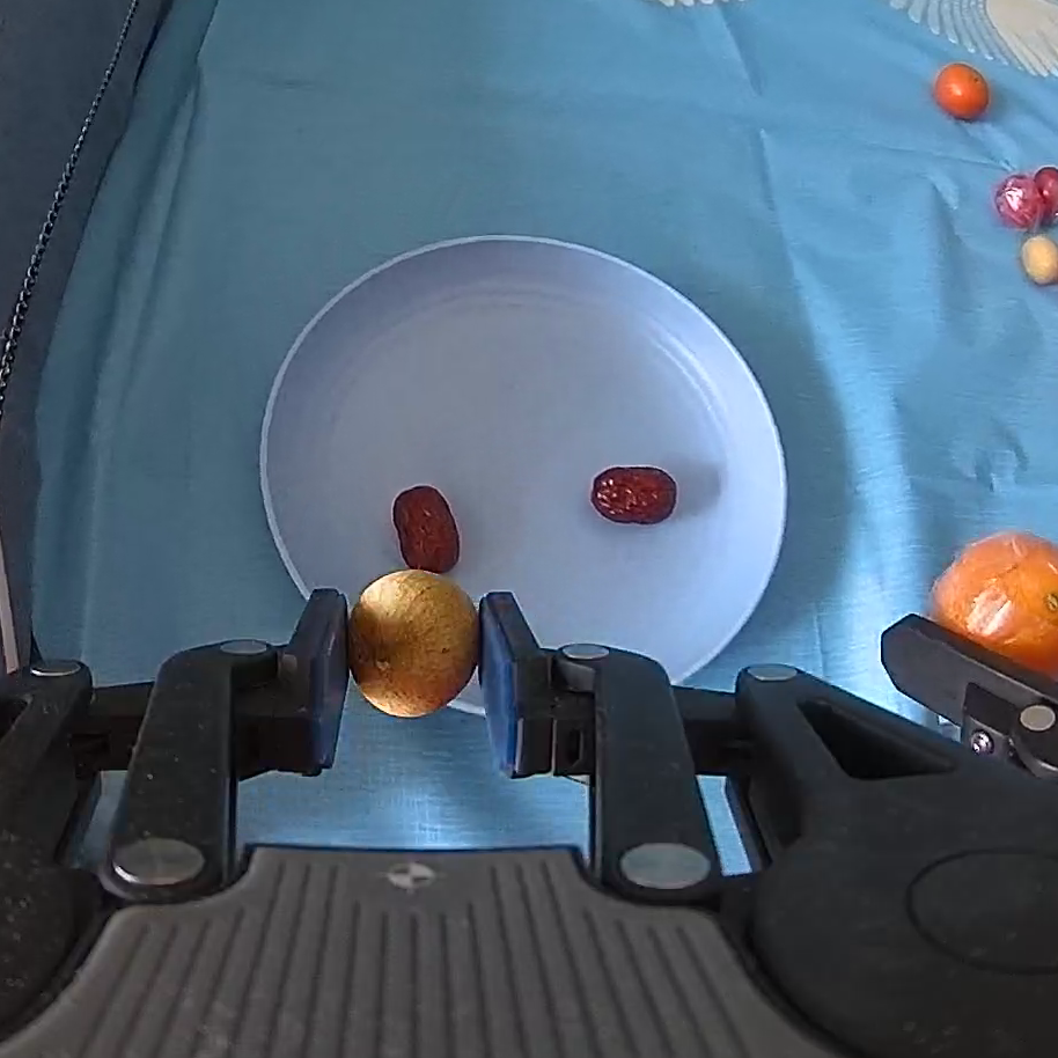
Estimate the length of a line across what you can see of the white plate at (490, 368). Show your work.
True size ≈ 20.0 cm
Edge pixels: (274, 382), (785, 499)
Size in the image = √((785 − 274)² + (499 − 382)²) = 524 px
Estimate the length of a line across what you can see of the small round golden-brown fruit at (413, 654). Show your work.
True size ≈ 2.5 cm
Edge pixels: (413, 570), (413, 715)
Size in the image = 715 − 570 = 145 px
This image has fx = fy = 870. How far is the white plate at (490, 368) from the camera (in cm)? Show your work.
Depth = focal length × true size / size in the image = 870 × 20.0 / 524 = 33.2 cm
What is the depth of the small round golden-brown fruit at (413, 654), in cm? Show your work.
Depth = focal length × true size / size in the image = 870 × 2.5 / 145 = 15.0 cm
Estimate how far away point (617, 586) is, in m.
0.307
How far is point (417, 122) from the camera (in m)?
0.423
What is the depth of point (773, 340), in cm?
37.4
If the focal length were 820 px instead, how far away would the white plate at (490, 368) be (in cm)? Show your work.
Depth = focal length × true size / size in the image = 820 × 20.0 / 524 = 31.3 cm
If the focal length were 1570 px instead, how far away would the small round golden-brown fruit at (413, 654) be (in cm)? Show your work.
Depth = focal length × true size / size in the image = 1570 × 2.5 / 145 = 27.1 cm
